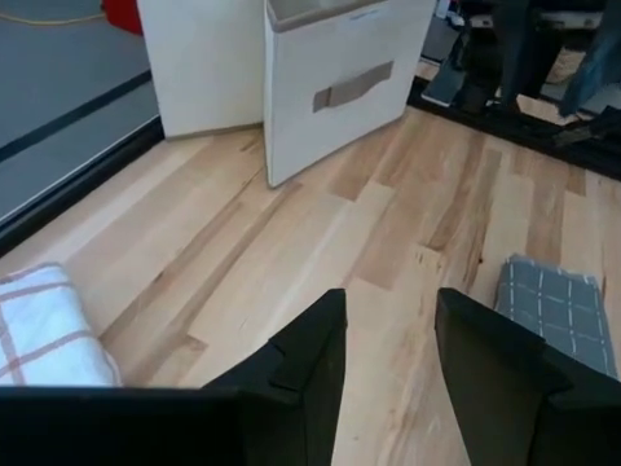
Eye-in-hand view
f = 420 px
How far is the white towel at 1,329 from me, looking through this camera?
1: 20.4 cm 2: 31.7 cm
2
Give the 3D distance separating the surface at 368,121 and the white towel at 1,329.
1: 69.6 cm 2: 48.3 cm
2
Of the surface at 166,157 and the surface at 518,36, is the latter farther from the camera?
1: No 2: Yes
1
